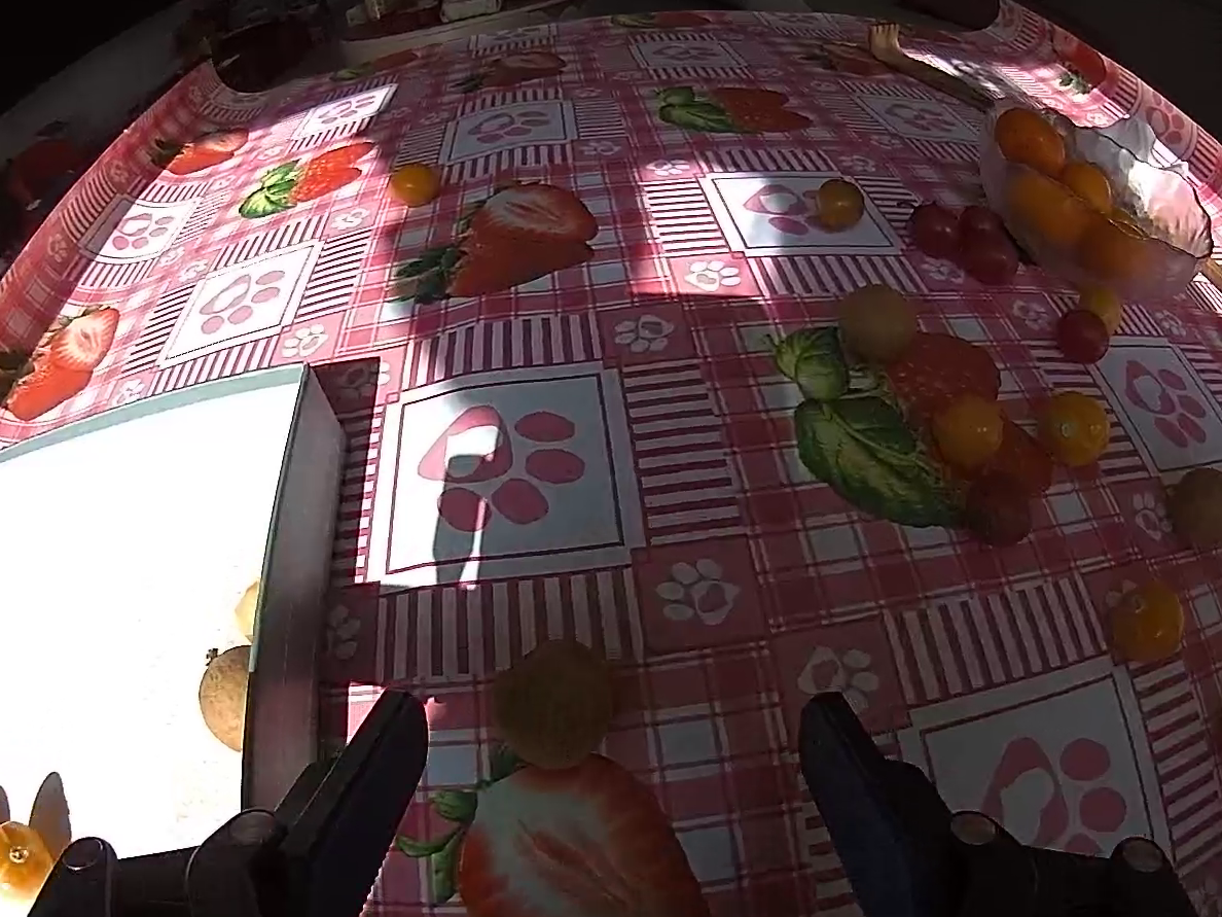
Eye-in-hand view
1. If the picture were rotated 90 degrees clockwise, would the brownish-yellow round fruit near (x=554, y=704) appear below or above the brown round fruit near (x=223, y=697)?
below
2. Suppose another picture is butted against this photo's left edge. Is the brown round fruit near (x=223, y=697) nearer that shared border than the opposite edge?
yes
